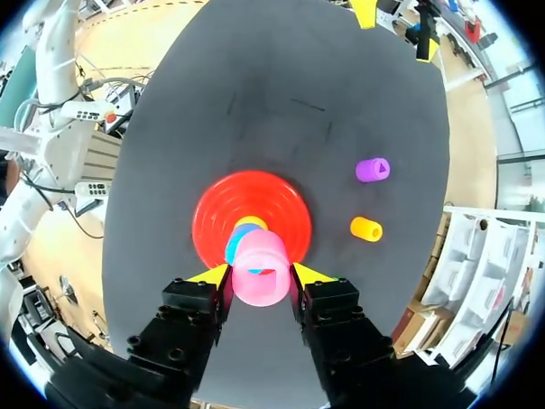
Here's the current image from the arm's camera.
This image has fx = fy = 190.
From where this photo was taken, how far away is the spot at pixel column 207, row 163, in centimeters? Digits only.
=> 27.2
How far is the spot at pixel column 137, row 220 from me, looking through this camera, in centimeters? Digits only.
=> 27.0
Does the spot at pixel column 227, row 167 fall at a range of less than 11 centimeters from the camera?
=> no
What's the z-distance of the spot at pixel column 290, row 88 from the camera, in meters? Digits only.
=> 0.269
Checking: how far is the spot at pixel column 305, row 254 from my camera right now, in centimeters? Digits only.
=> 26.4
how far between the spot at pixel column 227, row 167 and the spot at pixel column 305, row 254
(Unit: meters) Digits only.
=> 0.169
